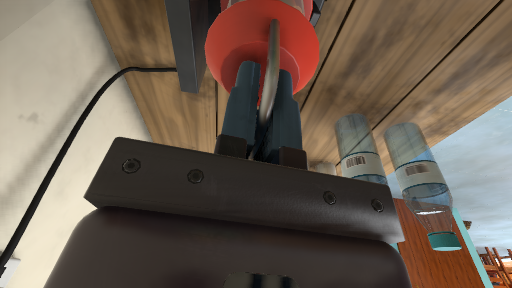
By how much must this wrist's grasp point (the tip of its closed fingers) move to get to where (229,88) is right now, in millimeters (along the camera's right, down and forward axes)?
(-20, -6, 16)

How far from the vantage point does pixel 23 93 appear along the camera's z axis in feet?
0.645

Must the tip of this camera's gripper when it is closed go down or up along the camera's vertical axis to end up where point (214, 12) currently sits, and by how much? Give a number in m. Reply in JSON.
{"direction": "up", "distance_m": 0.113}

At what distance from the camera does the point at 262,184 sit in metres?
0.066

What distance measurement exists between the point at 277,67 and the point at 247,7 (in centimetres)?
4.8

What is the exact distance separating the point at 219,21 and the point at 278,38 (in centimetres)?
4.1

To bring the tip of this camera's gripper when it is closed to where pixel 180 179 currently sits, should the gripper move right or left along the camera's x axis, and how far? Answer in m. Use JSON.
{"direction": "left", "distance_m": 0.023}

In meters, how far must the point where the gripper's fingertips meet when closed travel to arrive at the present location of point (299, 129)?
0.047

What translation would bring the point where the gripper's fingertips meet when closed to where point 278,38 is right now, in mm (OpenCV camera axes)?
(9, -20, -23)

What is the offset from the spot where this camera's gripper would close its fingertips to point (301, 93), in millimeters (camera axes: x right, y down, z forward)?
(72, -51, 219)

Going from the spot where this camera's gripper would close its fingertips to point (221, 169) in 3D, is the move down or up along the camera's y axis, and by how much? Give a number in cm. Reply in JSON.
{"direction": "down", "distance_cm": 3.9}

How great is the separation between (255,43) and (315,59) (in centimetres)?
4.4

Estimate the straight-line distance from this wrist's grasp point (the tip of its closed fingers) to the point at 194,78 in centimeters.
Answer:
12.1

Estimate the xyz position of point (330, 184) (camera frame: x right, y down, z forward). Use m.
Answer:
(0.025, 0.014, 0.073)

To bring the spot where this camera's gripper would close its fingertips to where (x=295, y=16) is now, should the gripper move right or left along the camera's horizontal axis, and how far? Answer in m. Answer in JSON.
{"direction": "right", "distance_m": 0.020}

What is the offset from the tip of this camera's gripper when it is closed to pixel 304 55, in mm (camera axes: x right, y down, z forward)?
(27, -21, -1)

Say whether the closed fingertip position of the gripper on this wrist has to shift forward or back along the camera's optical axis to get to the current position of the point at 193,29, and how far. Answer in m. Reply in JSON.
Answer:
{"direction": "forward", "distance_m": 0.056}

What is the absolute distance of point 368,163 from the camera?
315mm

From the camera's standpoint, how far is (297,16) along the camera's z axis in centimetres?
11.7

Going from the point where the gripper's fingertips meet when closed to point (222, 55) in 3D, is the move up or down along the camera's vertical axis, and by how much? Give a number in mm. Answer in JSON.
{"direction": "up", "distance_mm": 20}
